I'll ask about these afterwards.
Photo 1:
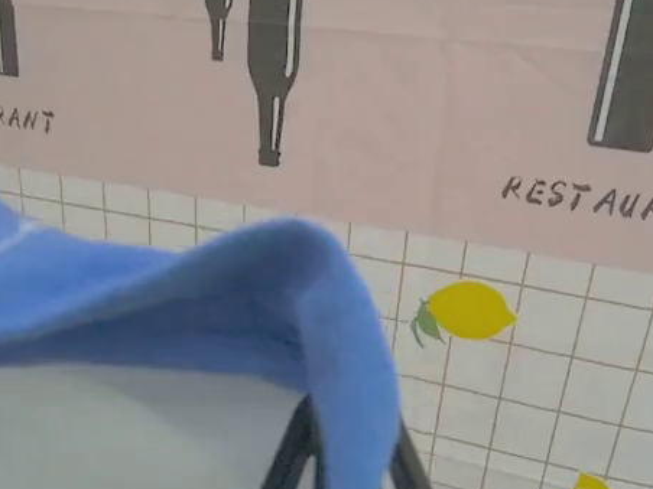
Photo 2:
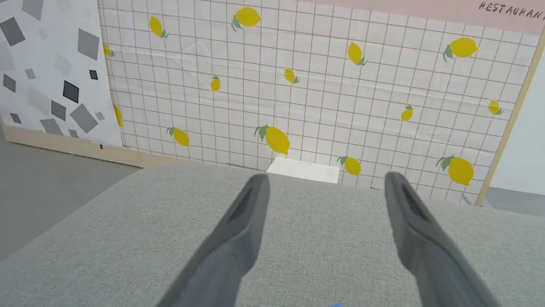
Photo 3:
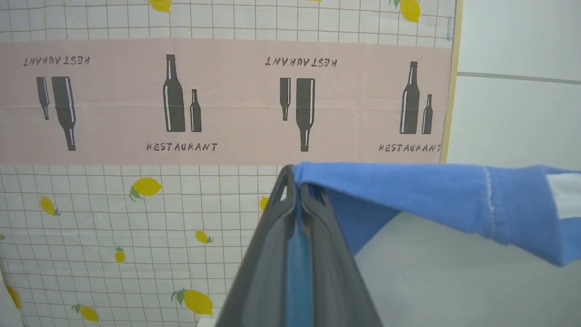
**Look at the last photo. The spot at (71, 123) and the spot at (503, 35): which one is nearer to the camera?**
spot at (71, 123)

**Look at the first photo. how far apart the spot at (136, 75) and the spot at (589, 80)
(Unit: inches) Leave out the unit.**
14.8

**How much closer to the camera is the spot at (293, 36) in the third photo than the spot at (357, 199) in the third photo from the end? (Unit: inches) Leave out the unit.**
3.4

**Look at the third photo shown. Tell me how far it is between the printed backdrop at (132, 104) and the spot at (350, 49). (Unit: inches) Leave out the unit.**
21.4

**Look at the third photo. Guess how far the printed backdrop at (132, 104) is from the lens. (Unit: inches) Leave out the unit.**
20.7

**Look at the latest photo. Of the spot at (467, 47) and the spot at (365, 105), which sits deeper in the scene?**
spot at (467, 47)

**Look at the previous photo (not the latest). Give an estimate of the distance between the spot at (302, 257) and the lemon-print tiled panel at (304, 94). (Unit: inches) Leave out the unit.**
26.2

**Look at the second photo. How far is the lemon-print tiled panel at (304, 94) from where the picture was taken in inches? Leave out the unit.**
35.1

